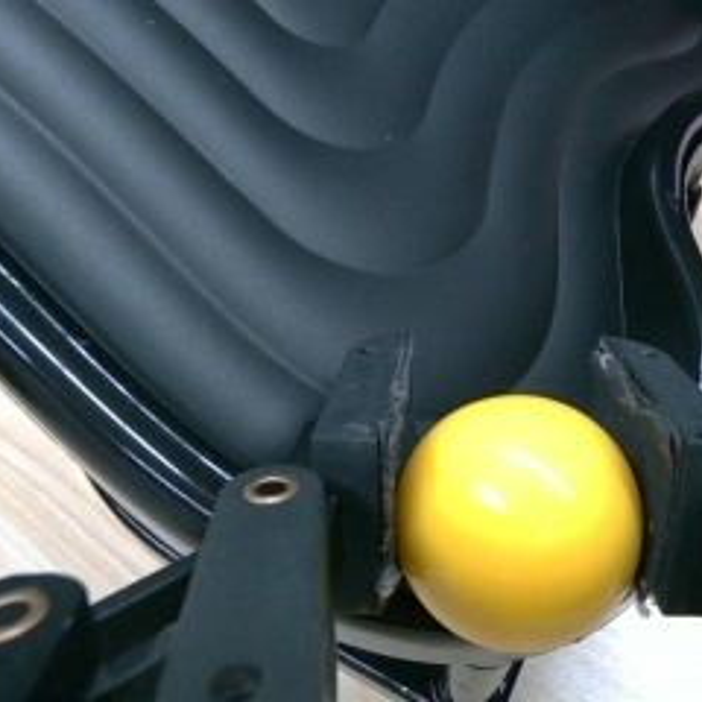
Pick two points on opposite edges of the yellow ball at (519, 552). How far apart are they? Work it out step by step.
Actual span ≈ 3.1 cm
Edges: (519, 396), (519, 650)
Apparent span = 650 - 396 = 254 px
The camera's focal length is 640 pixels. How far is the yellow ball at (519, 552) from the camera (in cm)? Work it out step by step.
Depth = focal length × actual span / apparent span = 640 × 3.1 / 254 = 7.8 cm
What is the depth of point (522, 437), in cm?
8.1
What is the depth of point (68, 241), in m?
0.11
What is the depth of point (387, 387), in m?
0.08
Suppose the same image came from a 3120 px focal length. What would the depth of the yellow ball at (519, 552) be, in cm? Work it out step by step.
Depth = focal length × actual span / apparent span = 3120 × 3.1 / 254 = 38.1 cm
